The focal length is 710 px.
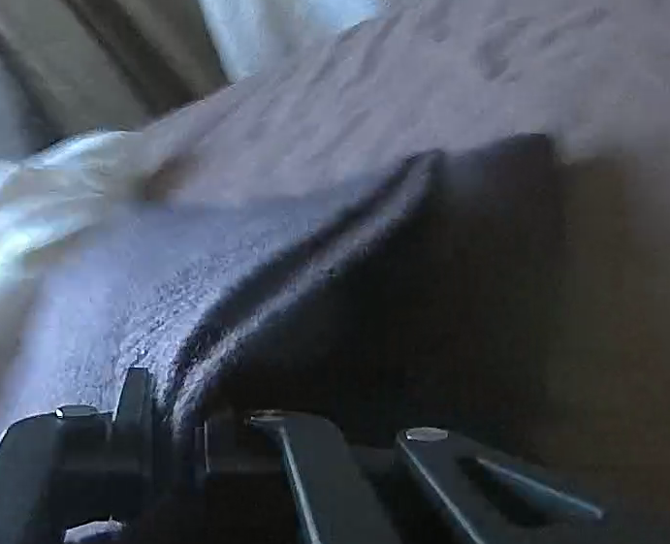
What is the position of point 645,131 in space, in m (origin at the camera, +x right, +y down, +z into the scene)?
(0.126, -0.052, 0.263)

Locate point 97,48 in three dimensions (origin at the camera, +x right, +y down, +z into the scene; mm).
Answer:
(-407, -393, 1166)

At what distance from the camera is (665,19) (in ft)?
1.002

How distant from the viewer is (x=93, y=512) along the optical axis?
8.9cm

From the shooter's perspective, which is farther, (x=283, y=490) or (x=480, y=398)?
(x=480, y=398)

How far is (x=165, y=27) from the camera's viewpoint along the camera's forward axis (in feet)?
4.038

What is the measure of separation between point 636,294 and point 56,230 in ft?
1.404

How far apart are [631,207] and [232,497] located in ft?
0.652

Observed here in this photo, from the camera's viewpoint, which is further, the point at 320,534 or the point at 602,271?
the point at 602,271

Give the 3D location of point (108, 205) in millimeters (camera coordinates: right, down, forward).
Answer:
(-184, -54, 563)

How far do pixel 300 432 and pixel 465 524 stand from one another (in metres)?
0.030

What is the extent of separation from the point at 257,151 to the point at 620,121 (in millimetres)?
276

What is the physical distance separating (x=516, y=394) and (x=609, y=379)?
29 millimetres

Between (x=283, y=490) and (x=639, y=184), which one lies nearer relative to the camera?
(x=283, y=490)

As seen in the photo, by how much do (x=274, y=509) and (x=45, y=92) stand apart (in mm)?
1189

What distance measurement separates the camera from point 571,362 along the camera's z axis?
0.678ft

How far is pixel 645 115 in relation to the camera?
10.60 inches

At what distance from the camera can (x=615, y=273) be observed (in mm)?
225

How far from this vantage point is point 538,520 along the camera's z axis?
8.2 cm

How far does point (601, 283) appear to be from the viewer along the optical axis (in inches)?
8.88

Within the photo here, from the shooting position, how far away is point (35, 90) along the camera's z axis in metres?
1.125
